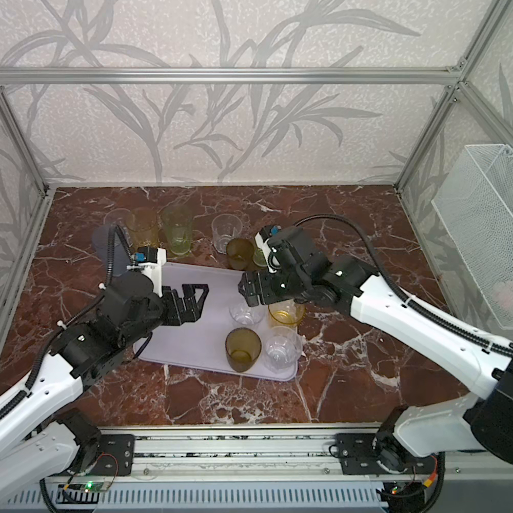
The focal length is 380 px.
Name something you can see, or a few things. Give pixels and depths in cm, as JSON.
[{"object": "clear cup behind blue", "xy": [125, 217], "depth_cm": 105.0}, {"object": "tall green plastic cup", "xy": [179, 244], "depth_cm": 101.4}]
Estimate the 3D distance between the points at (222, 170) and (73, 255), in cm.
53.4
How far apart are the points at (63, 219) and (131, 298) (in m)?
0.697
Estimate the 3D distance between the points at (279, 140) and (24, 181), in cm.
80.8
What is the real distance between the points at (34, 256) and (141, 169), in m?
0.420
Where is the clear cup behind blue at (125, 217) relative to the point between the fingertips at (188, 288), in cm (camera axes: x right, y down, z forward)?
-18.7, -14.5, 28.5
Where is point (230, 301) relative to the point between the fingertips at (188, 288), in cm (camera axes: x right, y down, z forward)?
9.3, 5.1, 11.6
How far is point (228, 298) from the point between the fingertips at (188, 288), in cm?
15.7
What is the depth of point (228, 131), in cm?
113.0
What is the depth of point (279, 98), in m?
1.047
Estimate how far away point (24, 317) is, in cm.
95.0
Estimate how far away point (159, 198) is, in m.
1.210
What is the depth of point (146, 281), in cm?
59.3
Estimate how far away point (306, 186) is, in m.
1.244
